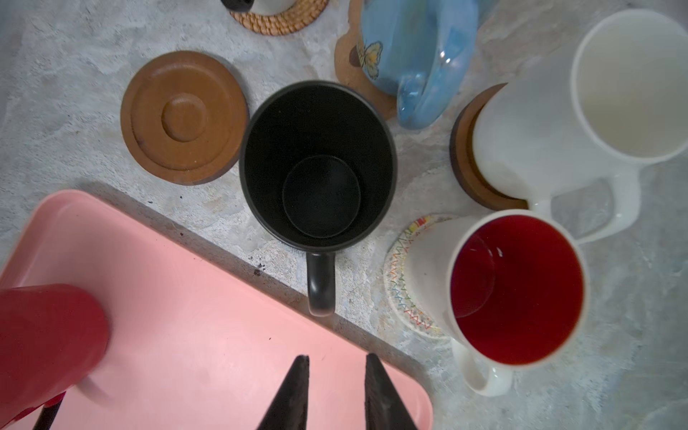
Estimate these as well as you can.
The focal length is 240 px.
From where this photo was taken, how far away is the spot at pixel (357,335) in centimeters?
22.3 centimetres
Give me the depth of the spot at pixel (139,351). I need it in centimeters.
21.6 centimetres
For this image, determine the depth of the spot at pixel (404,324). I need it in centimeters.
22.4 centimetres
